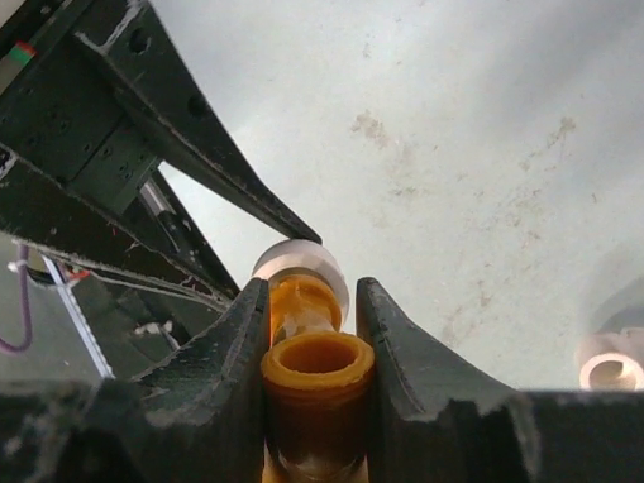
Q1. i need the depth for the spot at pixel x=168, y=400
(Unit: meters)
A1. 0.073

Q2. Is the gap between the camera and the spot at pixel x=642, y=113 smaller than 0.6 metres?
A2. yes

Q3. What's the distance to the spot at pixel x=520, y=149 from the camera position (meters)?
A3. 0.393

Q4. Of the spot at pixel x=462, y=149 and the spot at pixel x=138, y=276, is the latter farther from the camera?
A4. no

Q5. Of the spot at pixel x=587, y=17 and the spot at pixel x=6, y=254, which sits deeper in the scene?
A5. spot at pixel x=6, y=254

